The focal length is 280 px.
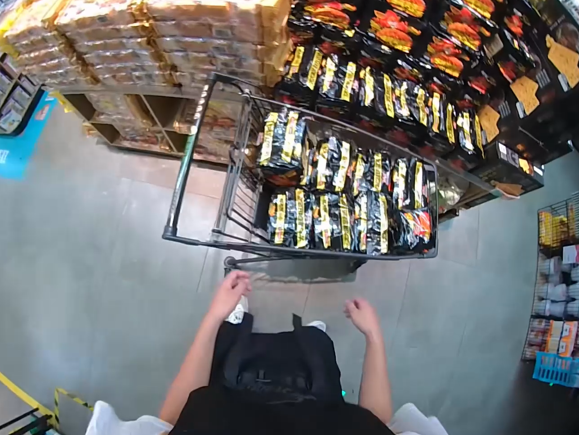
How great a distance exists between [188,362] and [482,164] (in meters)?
1.077

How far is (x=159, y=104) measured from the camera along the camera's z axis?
39.53 inches

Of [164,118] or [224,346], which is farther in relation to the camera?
[164,118]

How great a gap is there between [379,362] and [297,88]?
2.507ft

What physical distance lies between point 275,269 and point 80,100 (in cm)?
138.6

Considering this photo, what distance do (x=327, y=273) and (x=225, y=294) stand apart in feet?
3.366

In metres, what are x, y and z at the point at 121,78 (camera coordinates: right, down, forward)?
(-0.594, -0.528, 0.786)

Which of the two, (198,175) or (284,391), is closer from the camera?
(284,391)

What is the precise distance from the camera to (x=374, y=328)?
56.5cm

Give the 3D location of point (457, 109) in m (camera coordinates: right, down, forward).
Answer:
(0.634, -0.411, 0.842)

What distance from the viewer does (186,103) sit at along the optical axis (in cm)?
110.3

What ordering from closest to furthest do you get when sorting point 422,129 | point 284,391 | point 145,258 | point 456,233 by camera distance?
point 284,391 → point 422,129 → point 145,258 → point 456,233

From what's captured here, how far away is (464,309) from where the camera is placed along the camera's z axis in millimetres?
1507

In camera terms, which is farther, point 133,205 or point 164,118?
point 133,205

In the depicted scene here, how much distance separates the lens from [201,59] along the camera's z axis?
0.681 metres

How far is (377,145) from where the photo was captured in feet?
3.147

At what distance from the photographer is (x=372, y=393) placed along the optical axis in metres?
0.456

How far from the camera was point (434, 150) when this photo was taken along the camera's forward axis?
2.875 ft

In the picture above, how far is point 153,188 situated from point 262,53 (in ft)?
3.753

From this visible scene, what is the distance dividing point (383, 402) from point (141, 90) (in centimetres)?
120.5

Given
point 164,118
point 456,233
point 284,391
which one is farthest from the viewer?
point 456,233

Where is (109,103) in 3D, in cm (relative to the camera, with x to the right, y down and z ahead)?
(-80.3, -54.5, 99.5)

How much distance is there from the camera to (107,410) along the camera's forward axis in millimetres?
249
